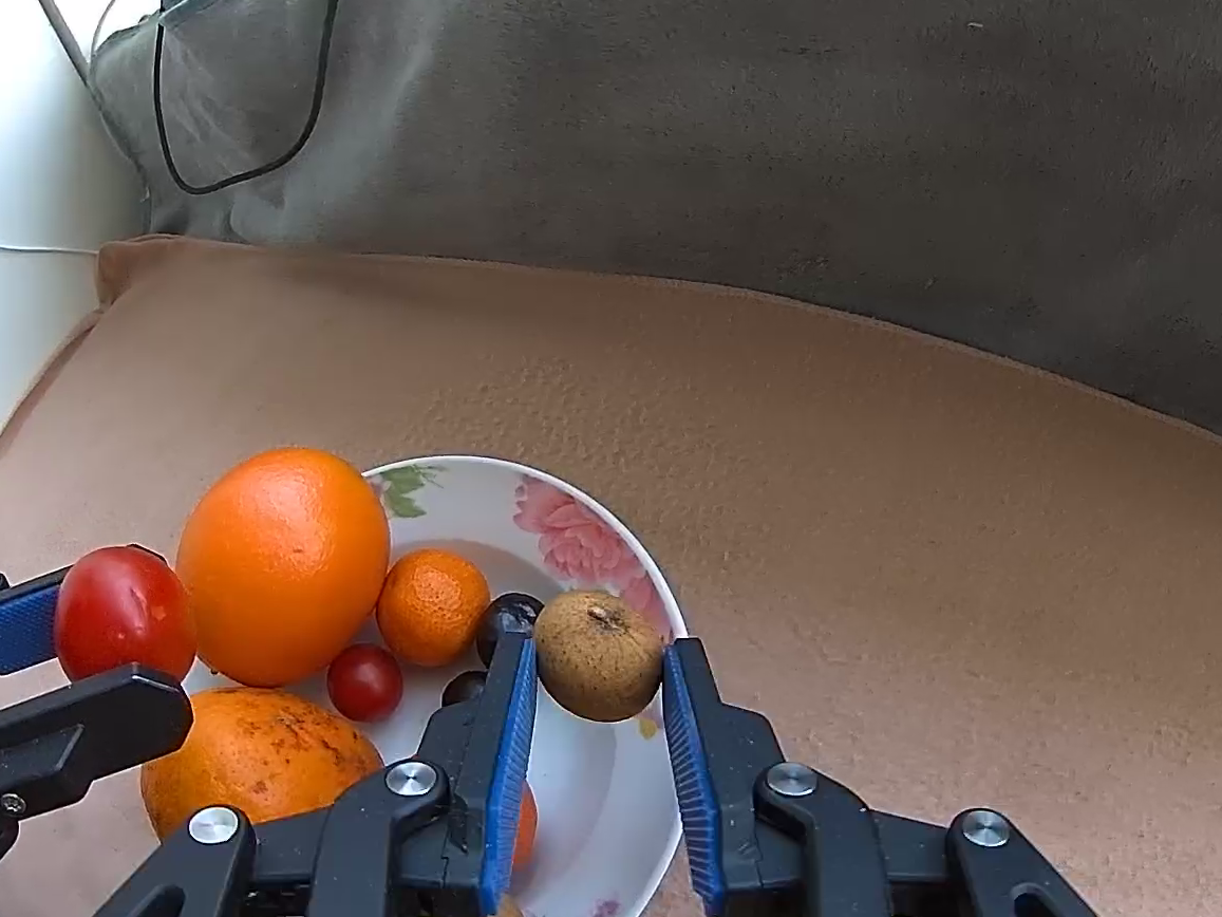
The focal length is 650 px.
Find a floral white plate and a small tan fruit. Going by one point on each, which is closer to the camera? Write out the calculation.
Floral white plate: at (607, 837), depth ≈ 15.0 cm
Small tan fruit: at (596, 651), depth ≈ 11.8 cm
Comparison: 11.8 < 15.0
Closer to the camera: small tan fruit
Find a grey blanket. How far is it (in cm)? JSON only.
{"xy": [1000, 112], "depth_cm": 13.5}
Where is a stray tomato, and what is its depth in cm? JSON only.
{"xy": [120, 607], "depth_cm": 9.0}
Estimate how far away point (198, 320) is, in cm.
37.2
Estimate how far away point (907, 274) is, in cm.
20.4
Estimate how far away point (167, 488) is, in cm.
29.0
